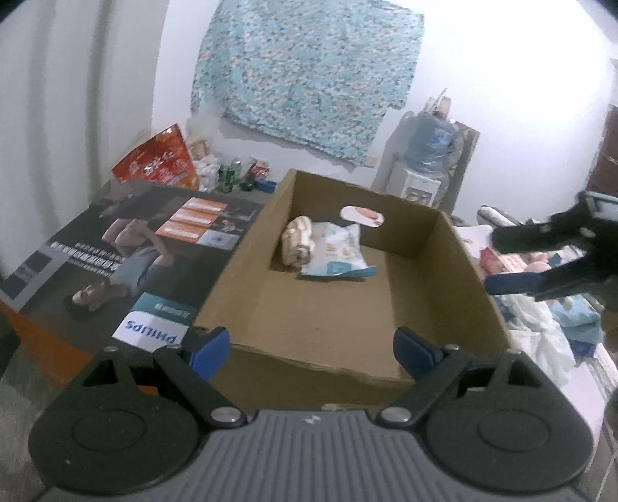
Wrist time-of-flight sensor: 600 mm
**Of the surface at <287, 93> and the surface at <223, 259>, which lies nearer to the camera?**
Looks like the surface at <223, 259>.

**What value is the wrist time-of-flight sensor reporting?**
The wrist time-of-flight sensor reports 600 mm.

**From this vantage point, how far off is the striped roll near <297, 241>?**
Roughly 16.4 in from the viewpoint.

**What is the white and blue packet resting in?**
It is resting inside the open brown cardboard box.

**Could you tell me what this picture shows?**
A robot's dark gripper faces an open cardboard box holding a couple of small items, with a printed box lid on the left and household clutter around the room.

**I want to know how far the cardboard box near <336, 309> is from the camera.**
It's roughly 15.4 in from the lens.

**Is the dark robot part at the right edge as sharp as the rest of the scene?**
No, it looks noticeably blurrier than most of the scene.

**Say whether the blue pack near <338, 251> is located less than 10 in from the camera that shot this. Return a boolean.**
false

